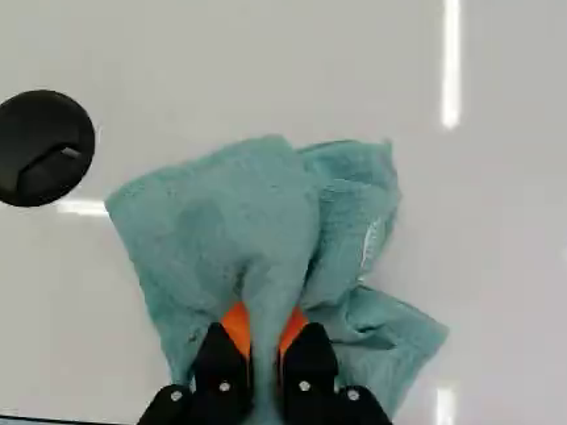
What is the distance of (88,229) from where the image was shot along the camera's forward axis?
0.695 feet

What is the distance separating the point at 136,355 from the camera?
189mm

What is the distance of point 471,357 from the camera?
0.660 ft

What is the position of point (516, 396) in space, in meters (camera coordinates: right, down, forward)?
(0.151, 0.119, 0.195)

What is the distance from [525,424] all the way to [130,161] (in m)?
0.319

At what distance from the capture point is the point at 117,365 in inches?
7.34

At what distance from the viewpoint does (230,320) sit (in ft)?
0.411

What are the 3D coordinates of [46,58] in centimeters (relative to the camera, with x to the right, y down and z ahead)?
(-18.3, -11.8, 24.7)

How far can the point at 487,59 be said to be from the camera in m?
0.264

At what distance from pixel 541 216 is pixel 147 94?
0.968ft

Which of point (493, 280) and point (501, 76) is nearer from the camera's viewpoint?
point (493, 280)

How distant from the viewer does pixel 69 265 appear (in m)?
0.204

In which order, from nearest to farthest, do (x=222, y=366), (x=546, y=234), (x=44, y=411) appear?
(x=222, y=366) → (x=44, y=411) → (x=546, y=234)

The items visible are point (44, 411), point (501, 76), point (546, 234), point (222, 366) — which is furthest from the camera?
point (501, 76)

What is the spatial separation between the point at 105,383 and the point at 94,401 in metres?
0.014

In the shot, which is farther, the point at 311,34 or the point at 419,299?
the point at 311,34

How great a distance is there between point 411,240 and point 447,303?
48 millimetres

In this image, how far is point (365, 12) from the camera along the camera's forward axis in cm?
27.1

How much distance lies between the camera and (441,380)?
196 mm

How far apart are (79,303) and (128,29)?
21.0cm

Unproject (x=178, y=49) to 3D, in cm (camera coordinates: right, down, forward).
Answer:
(-8.1, -12.2, 25.5)

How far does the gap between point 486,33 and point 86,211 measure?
1.073 ft

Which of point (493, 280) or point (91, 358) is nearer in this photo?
point (91, 358)
